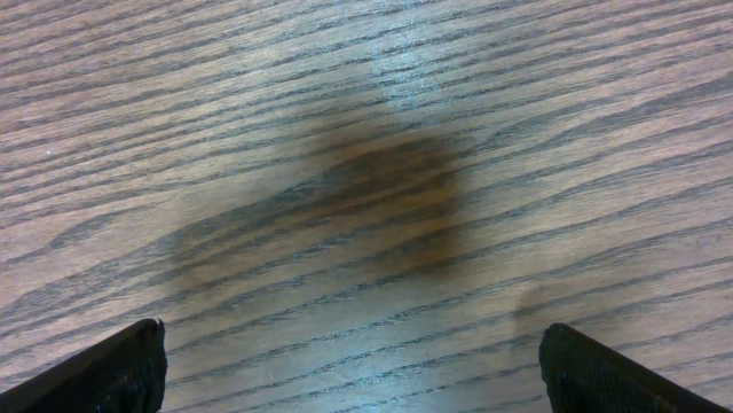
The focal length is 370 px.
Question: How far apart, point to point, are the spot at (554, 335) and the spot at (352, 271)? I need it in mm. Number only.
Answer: 55

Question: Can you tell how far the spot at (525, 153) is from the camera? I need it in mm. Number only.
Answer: 103

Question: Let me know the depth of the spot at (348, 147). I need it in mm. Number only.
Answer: 105

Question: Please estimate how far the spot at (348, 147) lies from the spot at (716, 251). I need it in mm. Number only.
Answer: 109

